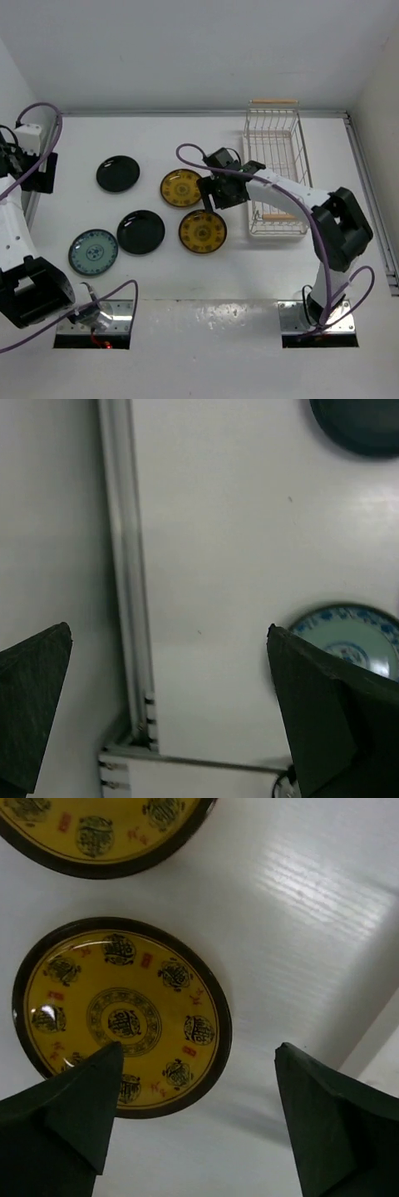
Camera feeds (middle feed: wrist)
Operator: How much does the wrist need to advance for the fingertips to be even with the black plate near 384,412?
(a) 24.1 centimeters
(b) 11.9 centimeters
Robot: (a) 24.1 centimeters
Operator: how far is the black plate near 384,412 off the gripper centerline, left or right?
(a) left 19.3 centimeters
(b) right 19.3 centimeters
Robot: (b) right 19.3 centimeters
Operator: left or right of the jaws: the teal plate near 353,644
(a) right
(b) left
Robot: (a) right
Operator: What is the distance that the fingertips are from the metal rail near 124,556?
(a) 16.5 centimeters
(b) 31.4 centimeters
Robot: (b) 31.4 centimeters
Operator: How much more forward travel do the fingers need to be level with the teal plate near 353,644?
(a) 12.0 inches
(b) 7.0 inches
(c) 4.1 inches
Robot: (c) 4.1 inches
